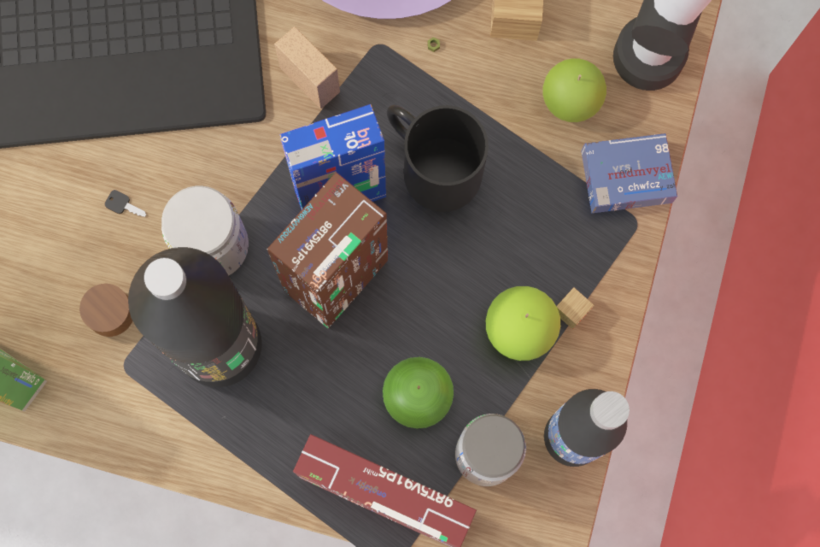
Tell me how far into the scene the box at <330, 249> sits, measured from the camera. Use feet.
3.7 ft
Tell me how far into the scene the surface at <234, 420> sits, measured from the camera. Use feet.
4.2 ft
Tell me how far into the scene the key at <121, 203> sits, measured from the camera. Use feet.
4.3 ft
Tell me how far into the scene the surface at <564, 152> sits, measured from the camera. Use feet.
4.4 ft
